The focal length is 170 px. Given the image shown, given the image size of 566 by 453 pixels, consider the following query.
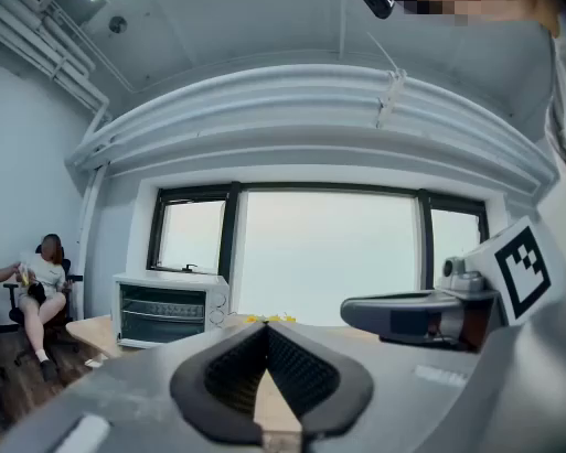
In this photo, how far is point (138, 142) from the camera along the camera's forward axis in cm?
99.7

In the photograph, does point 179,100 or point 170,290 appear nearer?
point 170,290

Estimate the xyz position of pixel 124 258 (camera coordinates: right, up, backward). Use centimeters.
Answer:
(-144.6, -28.5, -109.5)

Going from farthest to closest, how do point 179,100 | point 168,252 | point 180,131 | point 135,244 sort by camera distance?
1. point 168,252
2. point 135,244
3. point 180,131
4. point 179,100

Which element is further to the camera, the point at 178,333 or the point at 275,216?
the point at 275,216

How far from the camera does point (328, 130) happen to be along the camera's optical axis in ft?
3.411

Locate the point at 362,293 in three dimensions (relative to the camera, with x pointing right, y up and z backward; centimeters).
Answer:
(61.6, -50.2, -117.3)

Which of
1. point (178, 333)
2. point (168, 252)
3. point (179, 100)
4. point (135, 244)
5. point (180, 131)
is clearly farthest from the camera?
point (168, 252)

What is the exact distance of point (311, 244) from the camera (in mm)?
1293

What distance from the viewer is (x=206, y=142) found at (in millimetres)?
1190

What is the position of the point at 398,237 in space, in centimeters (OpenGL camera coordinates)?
(93.5, -7.9, -122.7)

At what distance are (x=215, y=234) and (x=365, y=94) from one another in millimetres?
1502

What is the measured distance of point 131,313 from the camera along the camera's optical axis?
0.391 meters

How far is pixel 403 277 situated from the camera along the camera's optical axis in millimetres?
1162

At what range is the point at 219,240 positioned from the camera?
1398 mm

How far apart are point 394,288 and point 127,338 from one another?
162.9cm

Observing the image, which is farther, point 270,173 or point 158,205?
point 158,205

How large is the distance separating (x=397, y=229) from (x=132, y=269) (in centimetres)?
235.5

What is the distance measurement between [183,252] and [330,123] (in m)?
1.622

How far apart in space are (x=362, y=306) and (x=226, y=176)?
54.27 inches

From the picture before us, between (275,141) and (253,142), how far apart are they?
0.553 ft

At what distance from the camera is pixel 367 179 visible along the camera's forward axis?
1193 millimetres

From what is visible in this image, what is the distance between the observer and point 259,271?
1.301 metres
